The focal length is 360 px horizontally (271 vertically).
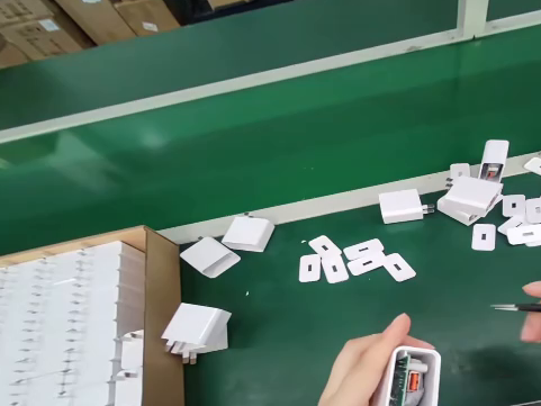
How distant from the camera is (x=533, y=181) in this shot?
0.416m

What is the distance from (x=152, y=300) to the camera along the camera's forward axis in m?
0.427

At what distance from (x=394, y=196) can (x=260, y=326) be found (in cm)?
26.9

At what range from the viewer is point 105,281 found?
479mm

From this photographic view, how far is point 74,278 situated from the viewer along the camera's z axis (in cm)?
49.3

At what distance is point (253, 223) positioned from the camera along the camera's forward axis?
50.3 cm

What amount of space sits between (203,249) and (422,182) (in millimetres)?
309

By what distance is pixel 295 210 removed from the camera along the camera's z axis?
526 mm

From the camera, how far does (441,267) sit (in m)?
0.376

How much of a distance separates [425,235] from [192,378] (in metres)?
0.353

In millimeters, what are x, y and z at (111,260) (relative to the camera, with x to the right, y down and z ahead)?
(-188, 98, 503)

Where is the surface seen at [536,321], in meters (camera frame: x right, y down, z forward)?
(0.150, 0.085, 0.162)

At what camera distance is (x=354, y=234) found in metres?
0.459

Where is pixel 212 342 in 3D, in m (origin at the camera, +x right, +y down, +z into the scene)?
(-0.066, 0.194, 0.380)

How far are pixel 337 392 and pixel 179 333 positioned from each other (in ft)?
0.813

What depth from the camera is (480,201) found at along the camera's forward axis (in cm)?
36.6
